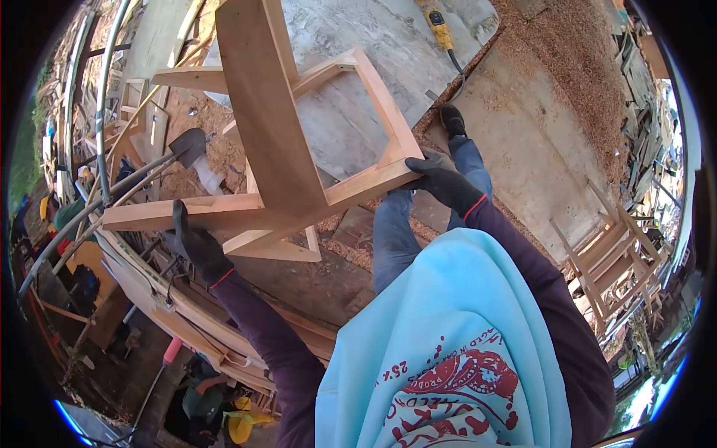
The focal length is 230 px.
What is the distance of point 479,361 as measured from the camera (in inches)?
5.07

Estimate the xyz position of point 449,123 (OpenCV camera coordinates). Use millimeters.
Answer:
(424, -463, 962)

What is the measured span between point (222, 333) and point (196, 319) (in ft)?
0.480

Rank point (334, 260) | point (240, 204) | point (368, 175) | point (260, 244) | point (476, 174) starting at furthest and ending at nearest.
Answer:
point (334, 260)
point (476, 174)
point (260, 244)
point (368, 175)
point (240, 204)

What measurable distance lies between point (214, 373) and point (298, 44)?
2.197m

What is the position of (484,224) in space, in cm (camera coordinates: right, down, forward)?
(21.3, 0.6, 35.1)

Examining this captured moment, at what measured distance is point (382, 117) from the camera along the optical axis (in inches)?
18.59

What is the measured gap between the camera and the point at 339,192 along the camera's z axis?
461mm

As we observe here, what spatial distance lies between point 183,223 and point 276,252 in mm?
347

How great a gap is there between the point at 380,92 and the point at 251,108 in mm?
393

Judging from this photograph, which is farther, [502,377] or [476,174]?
[476,174]

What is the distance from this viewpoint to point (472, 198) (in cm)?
38.7

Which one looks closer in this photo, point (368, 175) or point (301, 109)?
point (368, 175)

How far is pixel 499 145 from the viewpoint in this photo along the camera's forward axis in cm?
101.0

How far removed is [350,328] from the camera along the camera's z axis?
21.4cm

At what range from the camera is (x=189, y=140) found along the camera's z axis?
126.5 cm

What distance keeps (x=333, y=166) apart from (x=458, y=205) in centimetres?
55.5

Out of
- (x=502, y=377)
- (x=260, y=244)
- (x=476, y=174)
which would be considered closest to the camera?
(x=502, y=377)

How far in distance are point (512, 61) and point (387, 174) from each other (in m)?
1.027

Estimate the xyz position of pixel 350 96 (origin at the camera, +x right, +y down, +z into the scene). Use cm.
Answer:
(-3.0, -41.5, 68.5)

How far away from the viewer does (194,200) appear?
32.1cm

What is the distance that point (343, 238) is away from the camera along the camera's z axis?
1.441 m

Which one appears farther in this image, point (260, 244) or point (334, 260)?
point (334, 260)
